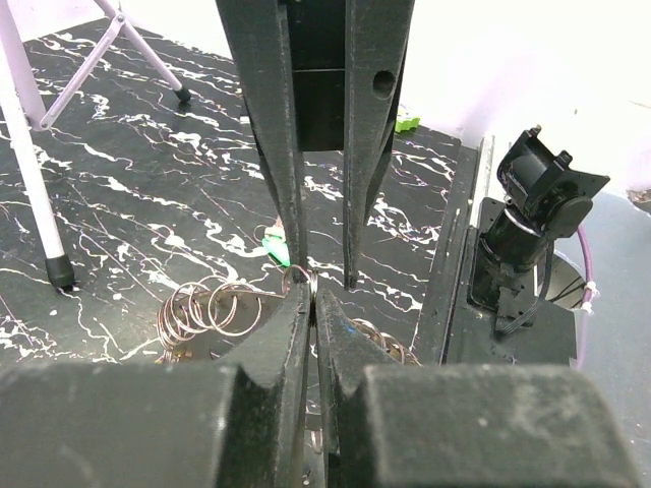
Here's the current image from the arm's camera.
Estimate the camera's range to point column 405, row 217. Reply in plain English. 19.6 in from the camera.
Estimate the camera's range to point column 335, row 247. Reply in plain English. 17.2 in from the camera.
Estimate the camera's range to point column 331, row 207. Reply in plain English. 19.0 in from the camera.
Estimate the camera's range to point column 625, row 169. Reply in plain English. 24.8 in from the camera.
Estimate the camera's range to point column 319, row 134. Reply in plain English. 7.6 in from the camera.
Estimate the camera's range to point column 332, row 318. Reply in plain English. 4.3 in from the camera.
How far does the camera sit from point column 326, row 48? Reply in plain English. I'd estimate 6.1 in.
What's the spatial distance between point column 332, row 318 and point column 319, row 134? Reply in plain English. They're about 4.4 in apart.
